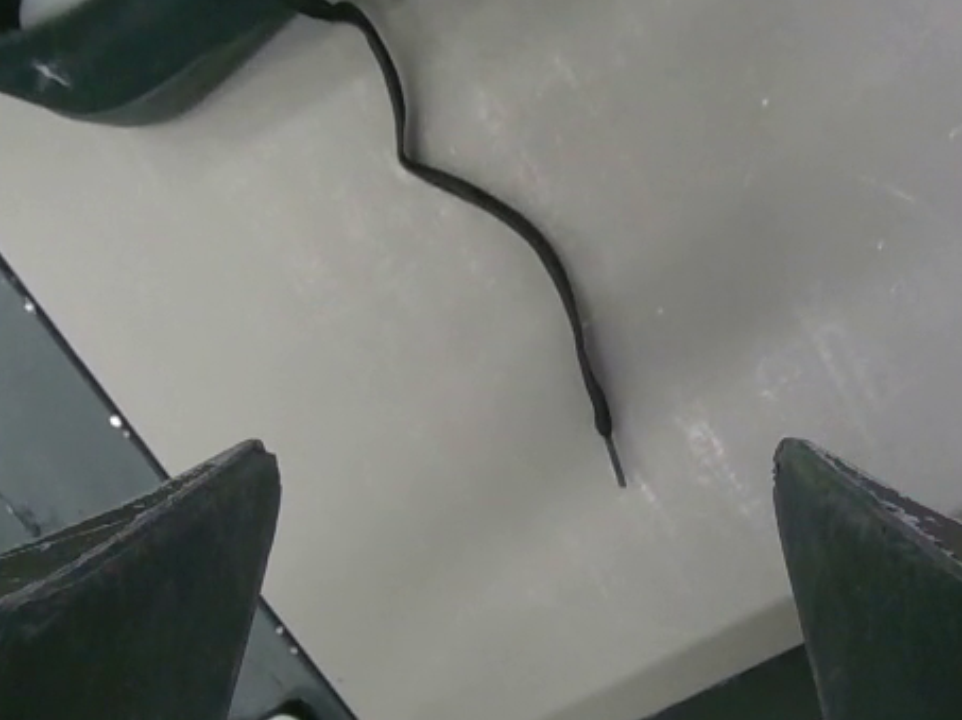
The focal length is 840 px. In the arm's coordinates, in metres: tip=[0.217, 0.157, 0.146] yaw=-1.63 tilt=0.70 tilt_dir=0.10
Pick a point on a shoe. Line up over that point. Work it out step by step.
Shoe: pixel (160, 20)
Where the gripper would land: (583, 333)
Gap right in the image ≈ -0.117 m
Gap up in the image ≈ 0.094 m
Image right, in the arm's axes = (cos(yaw), sin(yaw)) = (cos(-1.63), sin(-1.63)) = (-0.059, -0.998)
Image up, in the arm's axes = (-sin(yaw), cos(yaw)) = (0.998, -0.059)
Move = gap right · image right + gap up · image up = -0.117 · (-0.059, -0.998) + 0.094 · (0.998, -0.059) = (0.101, 0.111) m
Target = tip + move = (0.217, 0.157) + (0.101, 0.111) = (0.318, 0.268) m
Distance to move = √(0.101² + 0.111²) = 0.150 m
Lined up already (within 0.02 m)? 0.150 ≥ 0.02, so no
